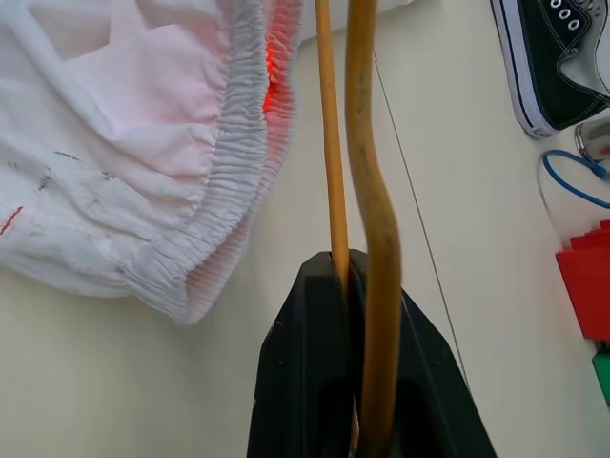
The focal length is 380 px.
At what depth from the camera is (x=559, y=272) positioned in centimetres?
42.4

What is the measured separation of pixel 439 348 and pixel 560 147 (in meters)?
0.541

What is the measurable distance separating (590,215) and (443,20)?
0.320 m

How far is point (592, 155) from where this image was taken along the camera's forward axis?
0.509 m

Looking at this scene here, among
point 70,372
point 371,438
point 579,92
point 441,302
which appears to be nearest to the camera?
point 371,438

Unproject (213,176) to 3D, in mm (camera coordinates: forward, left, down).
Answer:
(113, 26, -16)

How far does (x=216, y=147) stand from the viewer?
4.52 inches

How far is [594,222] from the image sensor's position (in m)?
0.492

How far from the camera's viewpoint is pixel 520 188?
0.414 meters

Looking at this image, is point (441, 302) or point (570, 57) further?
point (570, 57)

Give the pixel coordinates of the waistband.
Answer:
[224,182]

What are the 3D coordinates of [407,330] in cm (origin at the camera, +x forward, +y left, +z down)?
(6.6, -1.9, 1.8)

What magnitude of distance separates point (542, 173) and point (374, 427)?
485 mm

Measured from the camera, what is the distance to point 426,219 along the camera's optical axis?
0.316 metres

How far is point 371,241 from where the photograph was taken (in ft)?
0.196

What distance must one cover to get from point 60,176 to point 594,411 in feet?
1.747

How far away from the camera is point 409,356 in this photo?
63 mm

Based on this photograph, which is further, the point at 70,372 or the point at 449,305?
the point at 449,305
